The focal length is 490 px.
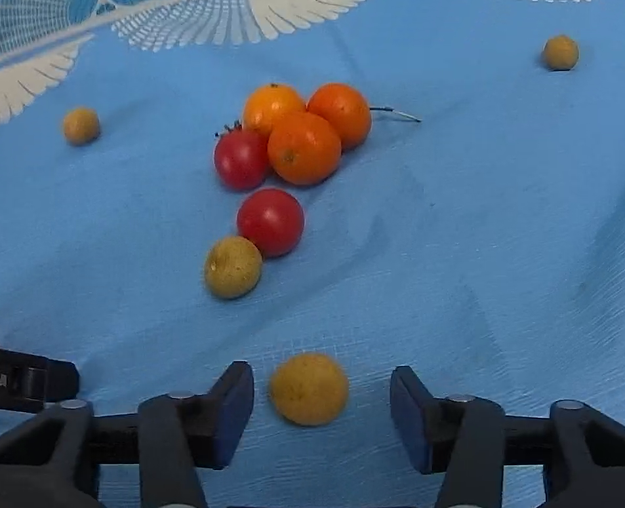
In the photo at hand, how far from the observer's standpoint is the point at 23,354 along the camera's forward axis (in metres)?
0.16

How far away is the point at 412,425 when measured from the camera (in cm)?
10.0

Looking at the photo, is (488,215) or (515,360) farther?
(488,215)

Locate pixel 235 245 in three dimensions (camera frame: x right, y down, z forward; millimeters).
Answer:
(-33, -4, 207)

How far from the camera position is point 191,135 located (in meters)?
0.29

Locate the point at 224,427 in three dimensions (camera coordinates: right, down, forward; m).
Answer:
(-0.018, 0.036, 0.096)

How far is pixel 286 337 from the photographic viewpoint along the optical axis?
19.1 cm

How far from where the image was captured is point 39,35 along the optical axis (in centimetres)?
43.1

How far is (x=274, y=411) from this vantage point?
17.1 centimetres

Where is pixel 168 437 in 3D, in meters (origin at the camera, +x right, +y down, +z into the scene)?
(-0.026, 0.032, 0.080)

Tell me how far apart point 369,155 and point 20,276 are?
0.675ft

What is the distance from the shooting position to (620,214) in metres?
0.20

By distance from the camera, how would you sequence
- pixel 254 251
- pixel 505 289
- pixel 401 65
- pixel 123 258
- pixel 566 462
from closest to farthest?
pixel 566 462 → pixel 505 289 → pixel 254 251 → pixel 123 258 → pixel 401 65

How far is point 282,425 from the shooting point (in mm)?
166

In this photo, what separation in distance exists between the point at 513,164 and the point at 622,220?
6.4 cm

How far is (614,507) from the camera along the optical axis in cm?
5.2

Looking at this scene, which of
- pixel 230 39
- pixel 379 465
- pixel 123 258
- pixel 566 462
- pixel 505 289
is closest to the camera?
pixel 566 462

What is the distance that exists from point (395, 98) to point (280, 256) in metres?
0.13

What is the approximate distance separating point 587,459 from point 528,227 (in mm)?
157

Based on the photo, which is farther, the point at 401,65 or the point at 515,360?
the point at 401,65

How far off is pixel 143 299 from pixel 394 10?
30.5 cm

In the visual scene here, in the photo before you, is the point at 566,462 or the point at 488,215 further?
the point at 488,215

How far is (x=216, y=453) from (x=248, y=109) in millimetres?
214
